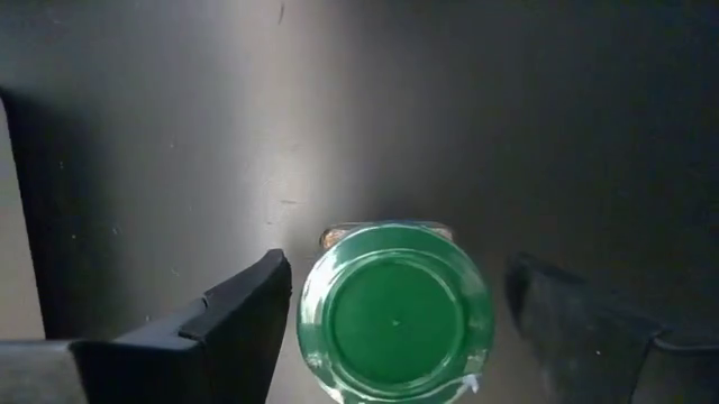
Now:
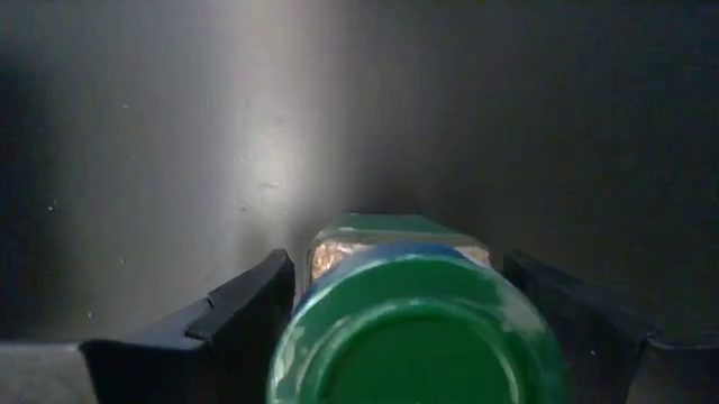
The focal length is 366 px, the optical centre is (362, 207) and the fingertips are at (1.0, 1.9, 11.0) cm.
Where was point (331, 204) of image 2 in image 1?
[343, 215]
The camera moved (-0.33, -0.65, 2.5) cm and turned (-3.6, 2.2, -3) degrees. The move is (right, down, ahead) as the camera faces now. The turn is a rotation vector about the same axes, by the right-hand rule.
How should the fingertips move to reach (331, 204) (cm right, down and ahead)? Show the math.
Same point in image 1: (343, 215)
Lens distortion: small
Corrected for the turn = (343, 215) rotated by (3.6, -2.2, 3) degrees = (329, 191)
Parallax in y = 191 - 204 = -13 px
Pixels from centre = 191 - 207 = -16 px
Depth = (focal length * move down - pixels from centre * move ahead) / parallax = (366 * (-0.65) - (-16) * 2.5) / (-13) = (-237.9 - (-40)) / (-13) = -197.9 / (-13) = 15.2 cm
Right of the camera = (x - centre x) * depth / focal length = (331 - 362) * 15.2 / 366 = -1.3 cm
Down from the camera = (y - centre y) * depth / focal length = (204 - 207) * 15.2 / 366 = -0.1 cm
From the fingertips = (right, down, depth) - fingertips = (-1.3, -0.1, 15.2) - (1.0, 1.9, 11.0) = (-2.3, -2.0, 4.2) cm
Would closing now pinch that exact spot? no
